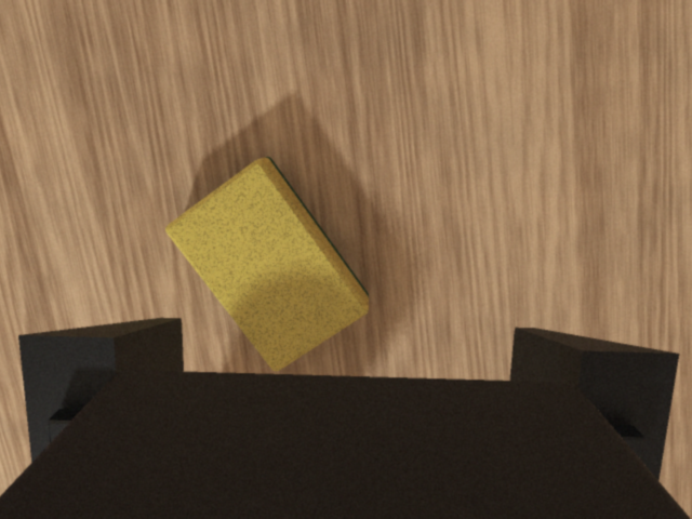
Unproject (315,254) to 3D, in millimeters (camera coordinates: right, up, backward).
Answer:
(-15, 2, -281)

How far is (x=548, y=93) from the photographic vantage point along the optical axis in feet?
0.933

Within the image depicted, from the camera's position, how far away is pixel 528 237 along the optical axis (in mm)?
301

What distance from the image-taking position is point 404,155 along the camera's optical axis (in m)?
0.294

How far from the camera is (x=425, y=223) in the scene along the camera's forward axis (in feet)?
0.990

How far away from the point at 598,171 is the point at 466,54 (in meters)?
0.086

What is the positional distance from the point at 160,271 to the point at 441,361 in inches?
6.21

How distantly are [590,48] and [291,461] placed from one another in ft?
0.861

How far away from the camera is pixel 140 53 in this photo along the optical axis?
28.9 centimetres

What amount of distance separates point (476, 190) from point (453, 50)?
0.068 m

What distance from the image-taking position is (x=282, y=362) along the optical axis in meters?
0.295

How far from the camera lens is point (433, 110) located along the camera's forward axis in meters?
0.289

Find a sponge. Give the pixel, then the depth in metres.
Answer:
[269, 264], 0.283 metres

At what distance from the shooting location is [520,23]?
10.93 inches

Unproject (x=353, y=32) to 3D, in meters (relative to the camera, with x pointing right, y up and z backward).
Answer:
(0.003, 0.108, -0.282)
